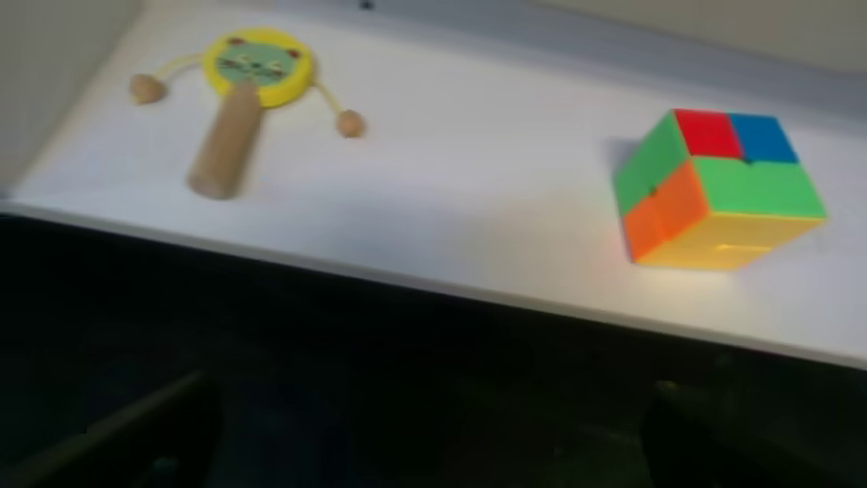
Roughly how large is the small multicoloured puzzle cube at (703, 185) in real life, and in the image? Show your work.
Physical size ≈ 7.5 cm
Opposite edges: (666, 115), (745, 264)
Size in pixels = √((745 − 666)² + (264 − 115)²) = 169 px
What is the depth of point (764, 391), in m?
0.28
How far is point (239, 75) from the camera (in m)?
0.21
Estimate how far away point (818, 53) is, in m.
0.28
